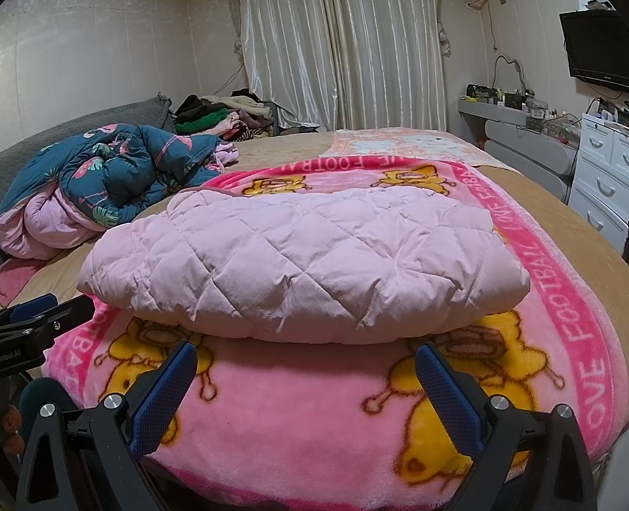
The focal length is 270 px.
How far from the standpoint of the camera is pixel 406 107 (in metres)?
2.474

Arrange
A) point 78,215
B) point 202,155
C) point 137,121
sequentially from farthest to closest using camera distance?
1. point 137,121
2. point 202,155
3. point 78,215

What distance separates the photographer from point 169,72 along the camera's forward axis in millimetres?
2020

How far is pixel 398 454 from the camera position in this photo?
0.563 ft

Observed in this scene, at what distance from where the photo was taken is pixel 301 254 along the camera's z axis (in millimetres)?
256

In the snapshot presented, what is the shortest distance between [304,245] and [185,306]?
140mm

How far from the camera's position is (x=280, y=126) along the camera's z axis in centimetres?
267.9

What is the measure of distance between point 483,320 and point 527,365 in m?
0.081

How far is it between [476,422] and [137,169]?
1116 mm

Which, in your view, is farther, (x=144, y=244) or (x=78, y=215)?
(x=78, y=215)

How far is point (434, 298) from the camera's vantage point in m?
0.203

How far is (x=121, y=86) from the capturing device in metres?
1.478

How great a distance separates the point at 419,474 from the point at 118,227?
1.681 ft

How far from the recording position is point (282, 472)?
172mm

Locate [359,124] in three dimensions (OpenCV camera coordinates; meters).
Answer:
(0.484, -1.403, 2.636)

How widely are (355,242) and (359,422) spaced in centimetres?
17.2

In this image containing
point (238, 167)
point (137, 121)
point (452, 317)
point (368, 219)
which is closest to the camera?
point (452, 317)

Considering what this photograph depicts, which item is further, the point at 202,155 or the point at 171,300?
the point at 202,155

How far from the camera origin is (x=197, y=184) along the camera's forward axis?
94.6 centimetres

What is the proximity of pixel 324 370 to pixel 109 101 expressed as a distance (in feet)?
7.874

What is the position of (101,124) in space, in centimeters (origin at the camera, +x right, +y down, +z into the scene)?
(-144.5, -93.0, 125.2)

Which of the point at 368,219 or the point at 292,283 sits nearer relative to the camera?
the point at 292,283

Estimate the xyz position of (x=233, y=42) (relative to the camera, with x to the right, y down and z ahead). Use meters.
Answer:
(-0.885, -2.446, 2.256)
